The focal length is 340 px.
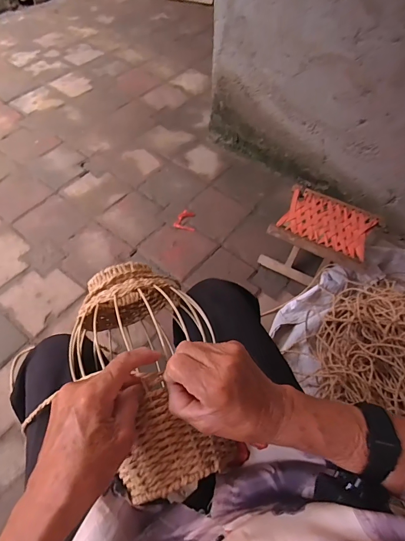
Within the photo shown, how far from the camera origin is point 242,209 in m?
1.283

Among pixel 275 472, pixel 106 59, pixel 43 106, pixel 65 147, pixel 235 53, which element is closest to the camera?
pixel 275 472

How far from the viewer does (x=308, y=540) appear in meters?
0.250

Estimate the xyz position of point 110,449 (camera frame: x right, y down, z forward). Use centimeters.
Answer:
(-7.0, 13.6, 26.2)

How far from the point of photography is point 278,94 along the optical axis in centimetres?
117.6

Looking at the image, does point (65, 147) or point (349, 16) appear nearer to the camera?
point (349, 16)

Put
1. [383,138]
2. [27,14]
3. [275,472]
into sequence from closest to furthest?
[275,472] → [383,138] → [27,14]

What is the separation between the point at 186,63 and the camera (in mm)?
1921

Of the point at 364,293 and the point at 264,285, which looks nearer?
the point at 364,293

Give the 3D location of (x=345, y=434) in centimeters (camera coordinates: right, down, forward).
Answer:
(12.8, 14.7, 30.9)

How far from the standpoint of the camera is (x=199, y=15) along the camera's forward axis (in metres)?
2.166

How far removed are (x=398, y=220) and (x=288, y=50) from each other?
2.241 ft

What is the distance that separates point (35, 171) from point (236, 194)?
0.784 m

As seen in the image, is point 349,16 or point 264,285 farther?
point 264,285

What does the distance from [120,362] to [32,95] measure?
175.9cm

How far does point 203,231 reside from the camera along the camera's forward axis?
4.028 ft

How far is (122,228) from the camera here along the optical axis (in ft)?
3.946

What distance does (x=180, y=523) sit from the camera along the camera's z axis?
12.30 inches

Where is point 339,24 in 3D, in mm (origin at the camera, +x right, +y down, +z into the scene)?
(358, -643, 900)

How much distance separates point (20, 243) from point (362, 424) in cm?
115.5

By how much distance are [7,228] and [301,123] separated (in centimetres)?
108.3

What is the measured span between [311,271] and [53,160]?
42.45 inches

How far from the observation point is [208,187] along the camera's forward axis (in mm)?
1345
